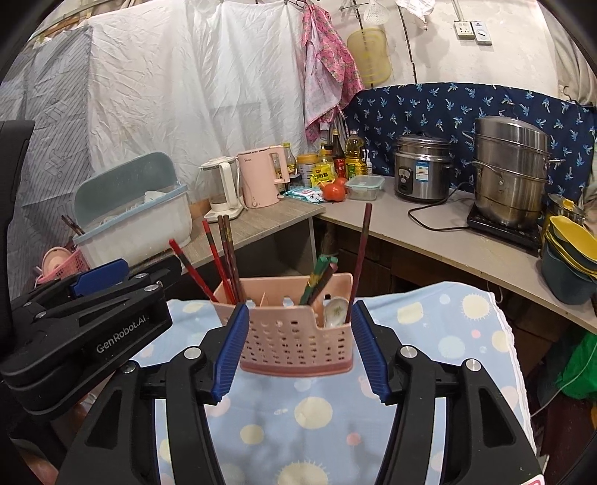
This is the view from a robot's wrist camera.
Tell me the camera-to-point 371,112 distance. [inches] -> 42
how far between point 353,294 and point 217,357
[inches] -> 9
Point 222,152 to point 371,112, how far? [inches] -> 32
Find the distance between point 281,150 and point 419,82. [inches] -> 33
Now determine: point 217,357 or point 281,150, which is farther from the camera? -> point 281,150
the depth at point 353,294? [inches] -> 12
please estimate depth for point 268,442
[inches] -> 9
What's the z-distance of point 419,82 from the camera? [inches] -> 33
